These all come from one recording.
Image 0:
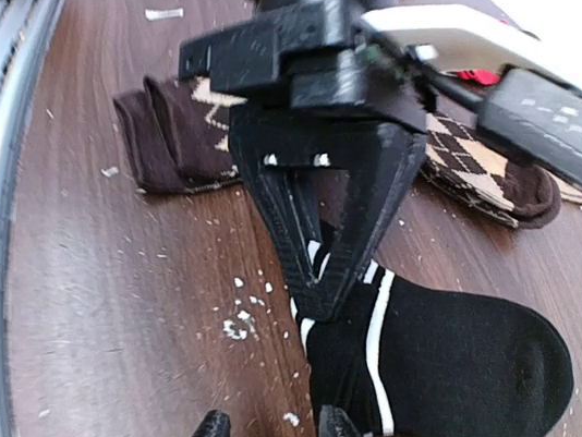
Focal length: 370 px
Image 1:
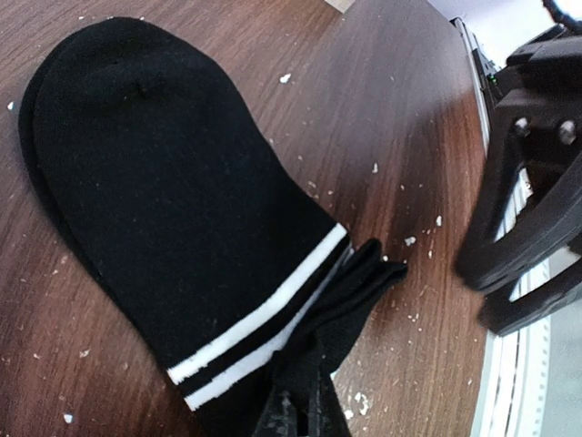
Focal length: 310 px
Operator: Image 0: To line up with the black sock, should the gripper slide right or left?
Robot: right
